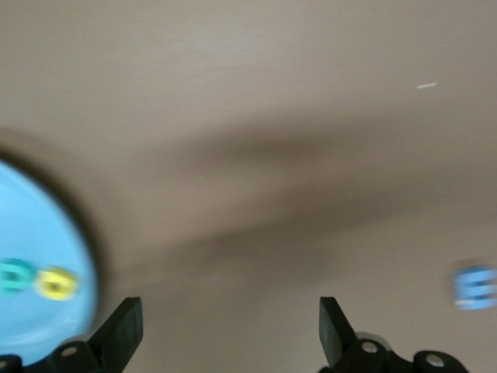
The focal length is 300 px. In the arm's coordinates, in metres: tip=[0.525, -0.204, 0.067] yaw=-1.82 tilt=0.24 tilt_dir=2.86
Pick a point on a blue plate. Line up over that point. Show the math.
Blue plate: pixel (49, 294)
Where the gripper would land: (238, 238)
Error right in the image: about -0.150 m
Error up in the image: about -0.040 m
Image right, in the arm's axes = (cos(yaw), sin(yaw)) = (cos(-1.82), sin(-1.82)) = (-0.247, -0.969)
Image up, in the arm's axes = (-sin(yaw), cos(yaw)) = (0.969, -0.247)
Move = error right * image right + error up * image up = -0.150 * (-0.247, -0.969) + (-0.040) * (0.969, -0.247) = (-0.002, 0.155) m
Goal = tip + move = (0.525, -0.204) + (-0.002, 0.155) = (0.523, -0.049) m
Length of the move = sqrt((-0.002)^2 + 0.155^2) = 0.155 m
Lined up before the move (within 0.02 m)? 0.155 >= 0.02, so no
